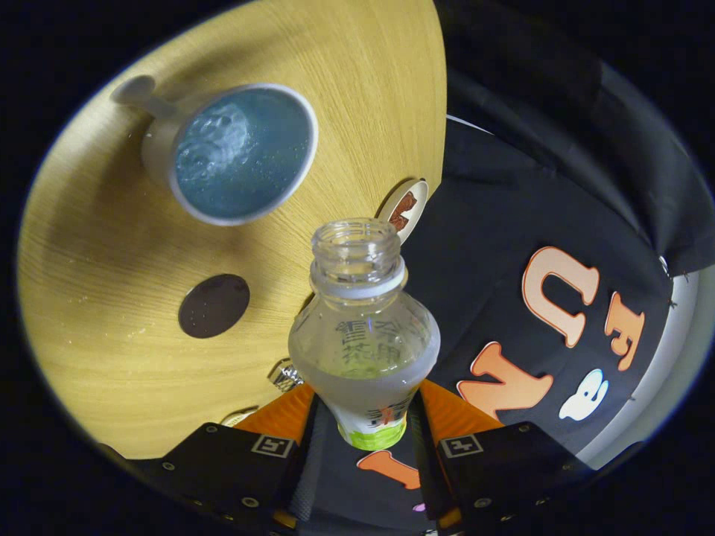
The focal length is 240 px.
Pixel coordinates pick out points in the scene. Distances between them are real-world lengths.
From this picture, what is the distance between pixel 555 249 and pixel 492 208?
28.0cm

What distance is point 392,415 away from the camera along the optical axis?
0.337 ft

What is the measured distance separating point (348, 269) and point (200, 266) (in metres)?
0.175

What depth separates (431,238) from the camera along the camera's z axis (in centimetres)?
73.1

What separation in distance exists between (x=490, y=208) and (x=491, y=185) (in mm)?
121

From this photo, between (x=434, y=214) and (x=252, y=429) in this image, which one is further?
(x=434, y=214)

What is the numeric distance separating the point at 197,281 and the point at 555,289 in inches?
34.69

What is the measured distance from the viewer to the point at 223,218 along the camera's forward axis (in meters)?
0.093

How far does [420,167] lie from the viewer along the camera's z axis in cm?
48.7

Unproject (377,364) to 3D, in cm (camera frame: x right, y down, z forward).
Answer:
(0.7, 4.0, 8.1)

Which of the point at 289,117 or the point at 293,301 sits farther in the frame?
the point at 293,301

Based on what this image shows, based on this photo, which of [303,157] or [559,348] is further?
[559,348]

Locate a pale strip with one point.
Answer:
(687, 335)

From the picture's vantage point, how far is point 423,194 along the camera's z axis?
550 millimetres

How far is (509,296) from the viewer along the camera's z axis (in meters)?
0.621

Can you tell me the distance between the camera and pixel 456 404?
9.5 centimetres

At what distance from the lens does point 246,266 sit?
0.244 m

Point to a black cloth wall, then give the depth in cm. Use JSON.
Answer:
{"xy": [520, 185], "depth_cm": 73.2}

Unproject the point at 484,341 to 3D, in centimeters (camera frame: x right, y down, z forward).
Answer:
(35.7, 23.6, 59.5)

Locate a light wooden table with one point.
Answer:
(334, 74)
